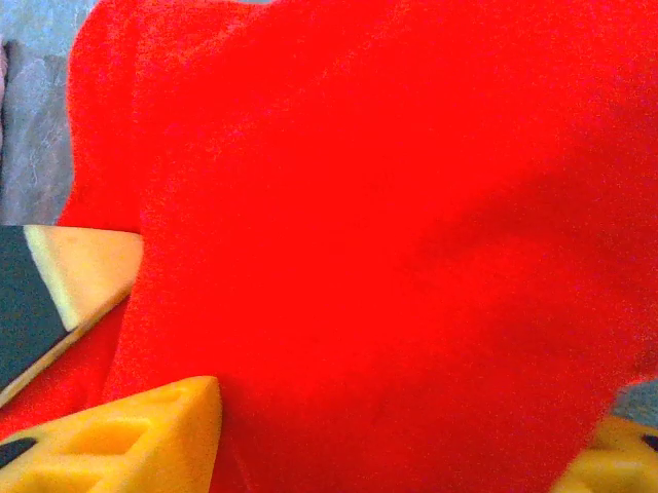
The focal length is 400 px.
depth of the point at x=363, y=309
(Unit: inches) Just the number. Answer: 3.5
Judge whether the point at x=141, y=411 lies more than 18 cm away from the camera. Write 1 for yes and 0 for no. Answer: 0
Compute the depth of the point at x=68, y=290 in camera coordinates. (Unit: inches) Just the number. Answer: 4.9
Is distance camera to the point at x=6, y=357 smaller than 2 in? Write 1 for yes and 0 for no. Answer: 0
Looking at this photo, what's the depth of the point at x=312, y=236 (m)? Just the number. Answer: 0.096
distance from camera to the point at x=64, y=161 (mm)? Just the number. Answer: 221
